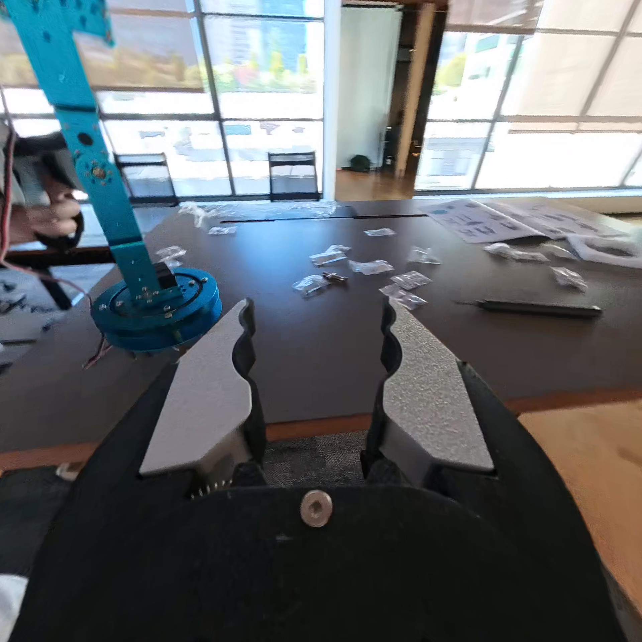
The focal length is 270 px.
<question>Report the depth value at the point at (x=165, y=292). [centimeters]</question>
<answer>26.8</answer>
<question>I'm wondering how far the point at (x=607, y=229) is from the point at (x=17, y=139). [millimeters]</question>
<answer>1090</answer>
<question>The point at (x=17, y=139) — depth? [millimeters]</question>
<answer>273</answer>
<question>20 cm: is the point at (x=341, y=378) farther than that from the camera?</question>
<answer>Yes.</answer>
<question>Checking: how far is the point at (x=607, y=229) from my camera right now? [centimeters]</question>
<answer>66.7</answer>
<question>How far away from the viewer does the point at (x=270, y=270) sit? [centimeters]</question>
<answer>49.0</answer>
